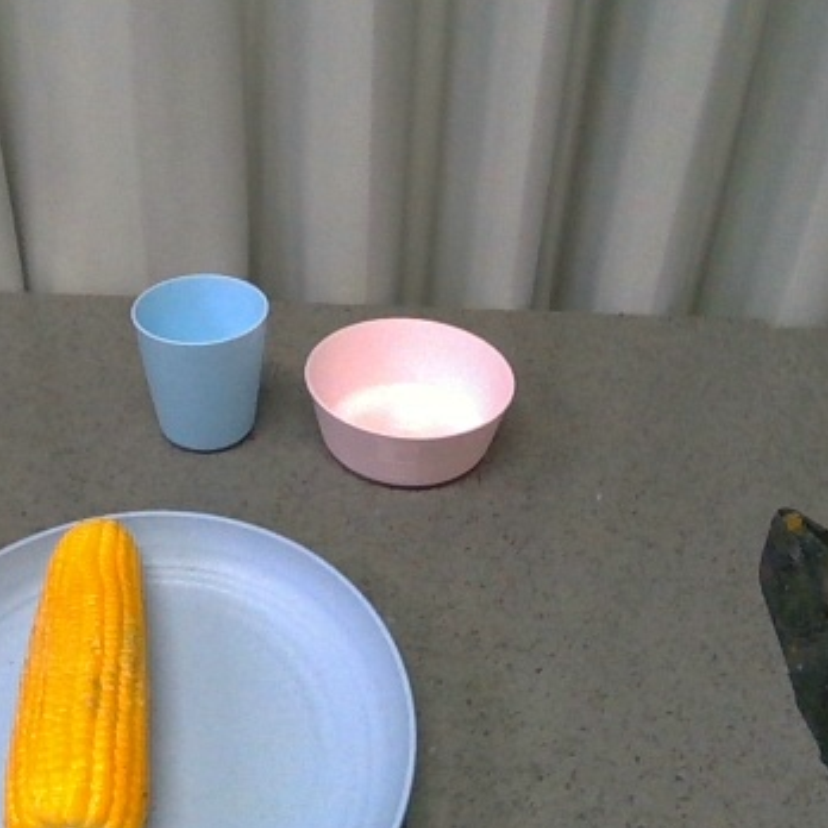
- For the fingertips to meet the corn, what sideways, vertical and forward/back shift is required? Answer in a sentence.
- For the jaws to reach the corn, they need to travel 3.1 in left, 9.2 in down and 5.2 in forward.
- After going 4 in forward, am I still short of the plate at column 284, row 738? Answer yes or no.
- Yes.
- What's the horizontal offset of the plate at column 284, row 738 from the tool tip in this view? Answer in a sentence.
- The lateral shift required before the jaws line up with the plate at column 284, row 738 is 0.2 in left.
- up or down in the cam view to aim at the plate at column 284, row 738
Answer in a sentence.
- For pointing at the plate at column 284, row 738, the required shift in the wrist image is down.
